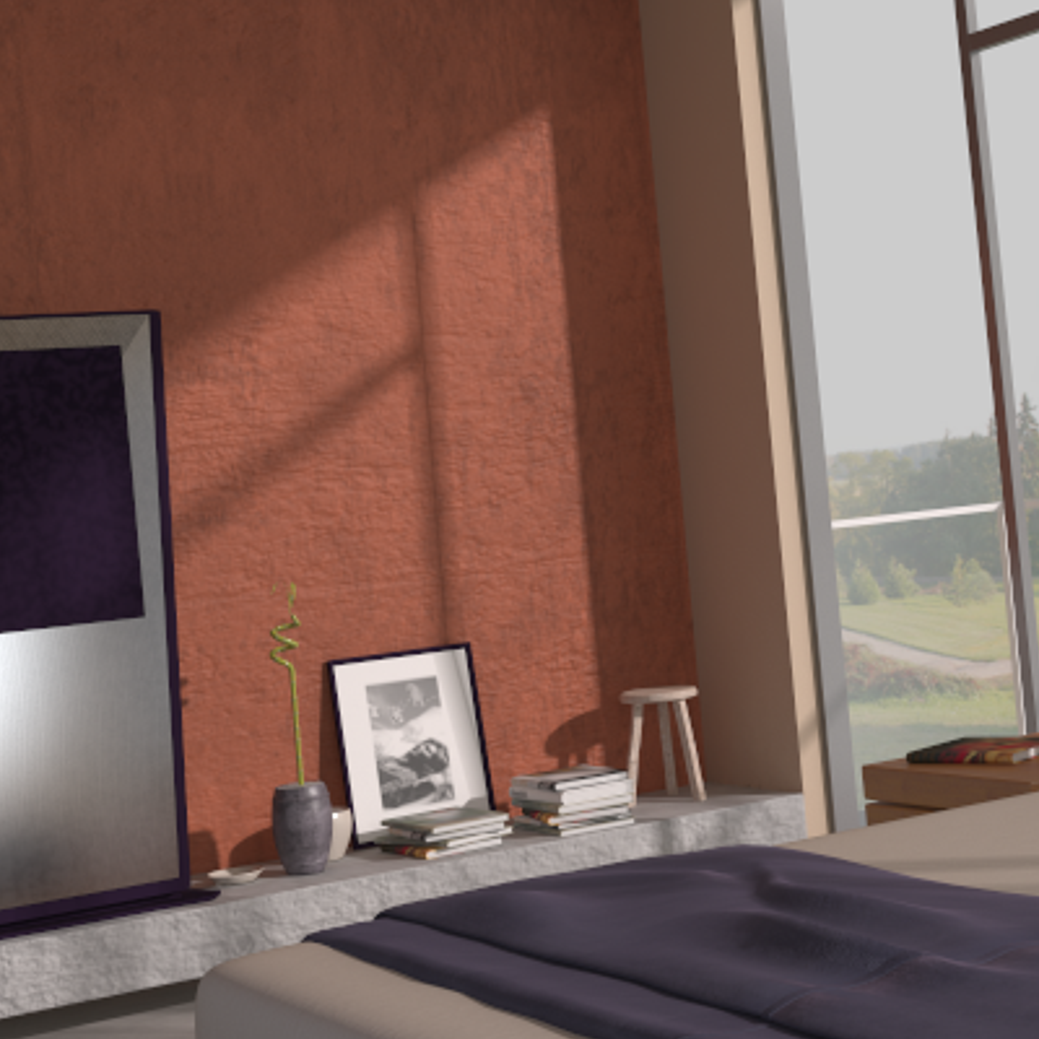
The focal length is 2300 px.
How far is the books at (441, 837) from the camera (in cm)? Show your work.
Endpoints: (373, 842), (509, 826)
Physical span ~ 39.5 cm
Apparent span = sqrt((509 - 373)**2 + (842 - 826)**2) = 137 px
Depth = focal length * physical span / apparent span = 2300 * 39.5 / 137 = 663.1 cm
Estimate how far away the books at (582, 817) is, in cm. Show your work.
Endpoints: (517, 824), (634, 816)
Physical span ~ 34.7 cm
Apparent span = sqrt((634 - 517)**2 + (824 - 816)**2) = 117 px
Depth = focal length * physical span / apparent span = 2300 * 34.7 / 117 = 682.1 cm
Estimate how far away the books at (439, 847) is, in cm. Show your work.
Endpoints: (378, 850), (504, 842)
Physical span ~ 36.2 cm
Apparent span = sqrt((504 - 378)**2 + (850 - 842)**2) = 126 px
Depth = focal length * physical span / apparent span = 2300 * 36.2 / 126 = 660.8 cm
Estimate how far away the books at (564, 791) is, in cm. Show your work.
Endpoints: (510, 797), (633, 791)
Physical span ~ 36.5 cm
Apparent span = sqrt((633 - 510)**2 + (797 - 791)**2) = 123 px
Depth = focal length * physical span / apparent span = 2300 * 36.5 / 123 = 682.5 cm
